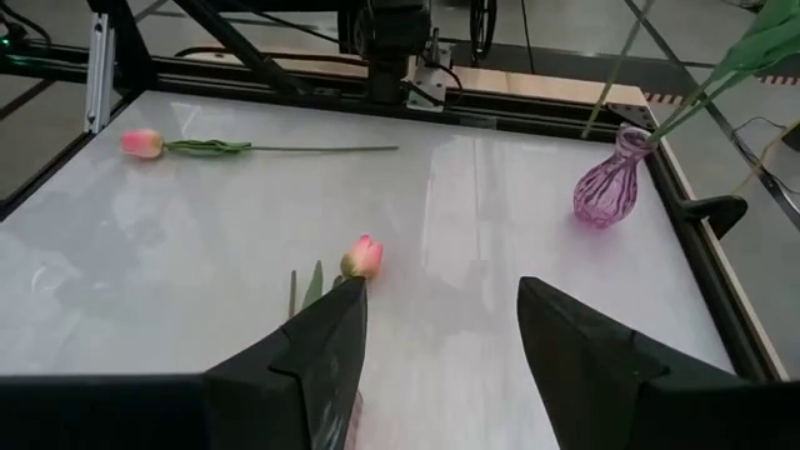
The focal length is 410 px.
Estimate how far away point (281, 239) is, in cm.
42.3
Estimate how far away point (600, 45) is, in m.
2.913
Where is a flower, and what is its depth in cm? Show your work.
Position in the image: (363, 258)
Opposite edges: (344, 255), (382, 257)
Apparent size = sqrt((382 - 344)^2 + (257 - 255)^2) = 38 px
Real size: about 3.6 cm
Distance from the camera = focal length * real size / apparent size = 410 * 3.6 / 38 = 38.8 cm
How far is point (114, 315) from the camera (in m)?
0.353
